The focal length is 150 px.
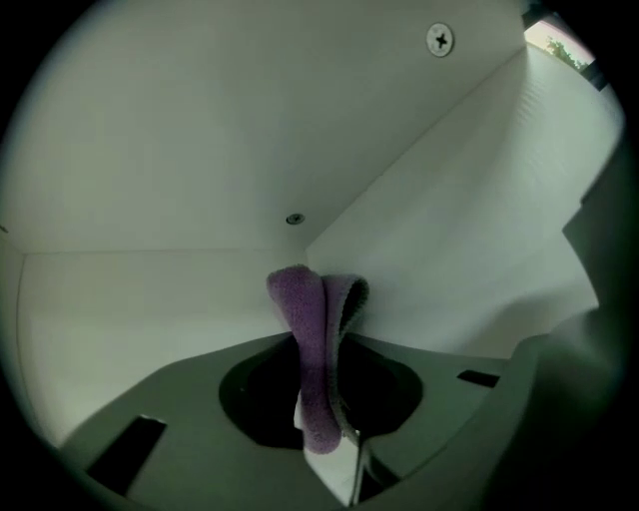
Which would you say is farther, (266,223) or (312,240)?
(312,240)

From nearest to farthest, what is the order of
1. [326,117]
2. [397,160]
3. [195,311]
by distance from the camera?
[326,117] → [397,160] → [195,311]

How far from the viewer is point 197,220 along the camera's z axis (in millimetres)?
83

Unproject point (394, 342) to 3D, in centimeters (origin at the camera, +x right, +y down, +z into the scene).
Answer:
(4.6, 5.5, 8.1)

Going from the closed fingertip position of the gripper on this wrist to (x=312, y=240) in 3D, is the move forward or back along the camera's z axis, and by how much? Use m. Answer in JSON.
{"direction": "forward", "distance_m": 0.042}

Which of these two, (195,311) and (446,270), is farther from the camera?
(195,311)

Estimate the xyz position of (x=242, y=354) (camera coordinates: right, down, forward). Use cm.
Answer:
(-3.8, 4.8, 6.0)

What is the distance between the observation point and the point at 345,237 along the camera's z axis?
0.12 meters

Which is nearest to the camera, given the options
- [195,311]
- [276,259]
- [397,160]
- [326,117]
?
[326,117]

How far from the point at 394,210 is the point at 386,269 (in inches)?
1.43

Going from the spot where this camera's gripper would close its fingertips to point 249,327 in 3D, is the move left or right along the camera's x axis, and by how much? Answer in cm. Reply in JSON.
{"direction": "left", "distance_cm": 6.9}

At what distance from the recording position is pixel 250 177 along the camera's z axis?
0.225 ft

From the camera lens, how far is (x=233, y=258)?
0.13 metres

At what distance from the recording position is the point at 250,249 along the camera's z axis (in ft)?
0.45

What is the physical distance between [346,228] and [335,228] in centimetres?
1.3

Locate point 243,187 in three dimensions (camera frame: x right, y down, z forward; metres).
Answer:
(-0.042, -0.037, 0.073)

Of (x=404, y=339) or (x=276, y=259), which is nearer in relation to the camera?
(x=404, y=339)

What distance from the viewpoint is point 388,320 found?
0.279ft

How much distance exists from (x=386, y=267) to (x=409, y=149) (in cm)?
7.2

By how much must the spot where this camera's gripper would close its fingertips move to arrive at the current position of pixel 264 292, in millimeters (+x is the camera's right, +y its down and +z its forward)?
(-60, -19, 22)

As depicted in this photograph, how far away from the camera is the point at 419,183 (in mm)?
67

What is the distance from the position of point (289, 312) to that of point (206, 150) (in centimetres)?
9.5

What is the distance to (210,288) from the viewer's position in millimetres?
108

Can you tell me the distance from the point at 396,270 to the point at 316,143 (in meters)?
0.08

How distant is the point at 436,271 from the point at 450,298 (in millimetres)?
15

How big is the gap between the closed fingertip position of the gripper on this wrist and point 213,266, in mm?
110

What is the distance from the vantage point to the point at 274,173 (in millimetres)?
71
